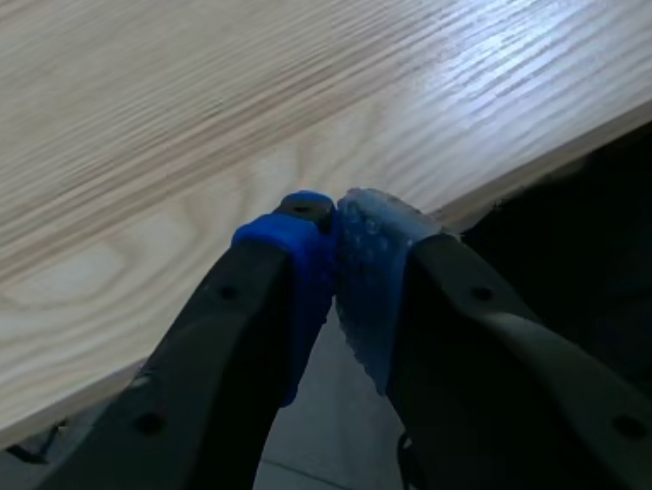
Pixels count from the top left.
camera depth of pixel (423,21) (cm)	18
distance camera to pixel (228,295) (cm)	9
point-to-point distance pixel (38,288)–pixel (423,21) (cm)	13
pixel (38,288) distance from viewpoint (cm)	18
